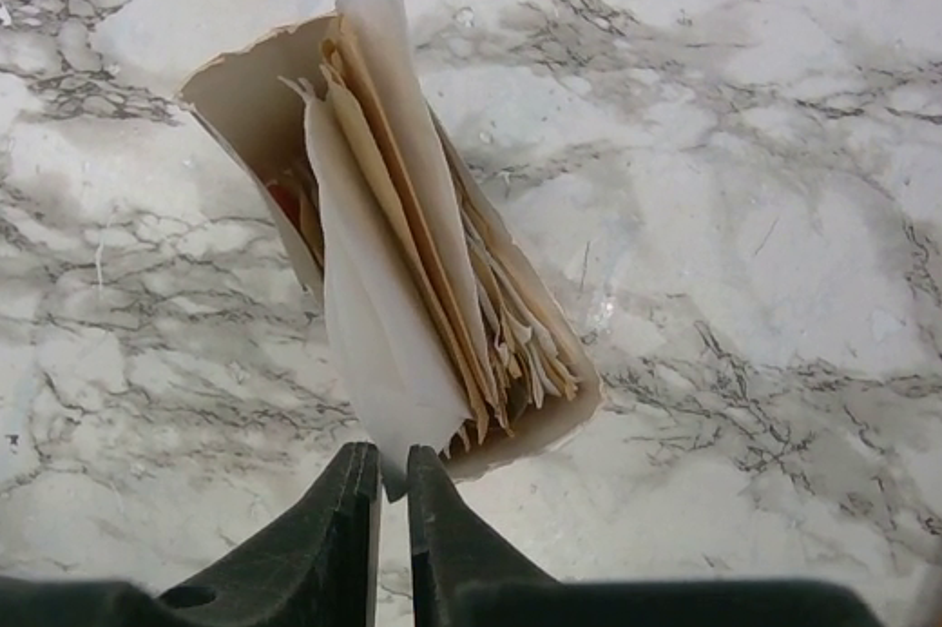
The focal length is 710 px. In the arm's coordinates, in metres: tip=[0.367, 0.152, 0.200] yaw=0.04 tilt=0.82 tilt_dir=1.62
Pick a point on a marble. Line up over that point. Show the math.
Marble: pixel (725, 129)
Where the gripper would land: (413, 391)
Gap right in the picture ≈ 0.143 m
Gap up in the picture ≈ 0.117 m
Picture right, in the arm's axes = (cos(yaw), sin(yaw)) = (cos(0.04), sin(0.04)) = (0.999, 0.040)
Picture up, in the arm's axes = (-sin(yaw), cos(yaw)) = (-0.040, 0.999)
Move = gap right × picture right + gap up × picture up = 0.143 × (0.999, 0.040) + 0.117 × (-0.040, 0.999) = (0.138, 0.123) m
Target = tip + move = (0.367, 0.152) + (0.138, 0.123) = (0.505, 0.275) m
Length of the move = √(0.138² + 0.123²) = 0.185 m
Lined up to begin with (within 0.02 m)? 0.185 ≥ 0.02, so no
